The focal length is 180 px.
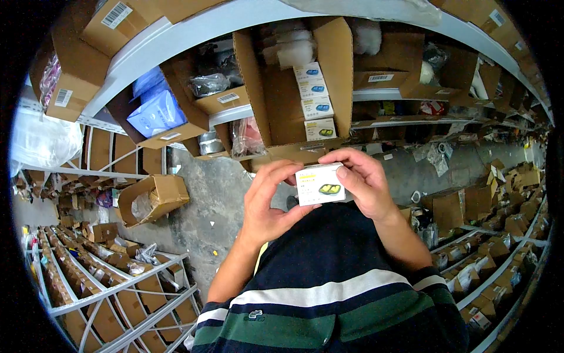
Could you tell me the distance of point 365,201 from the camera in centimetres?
20.9

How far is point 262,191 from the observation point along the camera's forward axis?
0.222 metres

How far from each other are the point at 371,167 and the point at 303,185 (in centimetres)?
9.4

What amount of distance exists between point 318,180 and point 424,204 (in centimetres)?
147.0

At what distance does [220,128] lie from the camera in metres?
0.530

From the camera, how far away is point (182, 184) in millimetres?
1369

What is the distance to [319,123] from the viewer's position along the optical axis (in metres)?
0.361

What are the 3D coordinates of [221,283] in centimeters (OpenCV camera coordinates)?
(-12.7, 21.9, 29.4)

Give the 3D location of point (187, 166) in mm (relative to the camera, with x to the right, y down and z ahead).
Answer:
(-903, -61, 1493)

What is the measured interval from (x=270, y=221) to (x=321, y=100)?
0.278m

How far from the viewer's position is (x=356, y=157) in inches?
8.85

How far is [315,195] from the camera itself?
23.4cm

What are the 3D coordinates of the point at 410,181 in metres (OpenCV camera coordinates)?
(1.088, 0.068, 1.290)

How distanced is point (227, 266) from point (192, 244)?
1523mm

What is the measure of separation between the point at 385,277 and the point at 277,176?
209 millimetres

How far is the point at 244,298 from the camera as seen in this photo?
0.242 m

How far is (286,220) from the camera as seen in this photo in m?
0.246
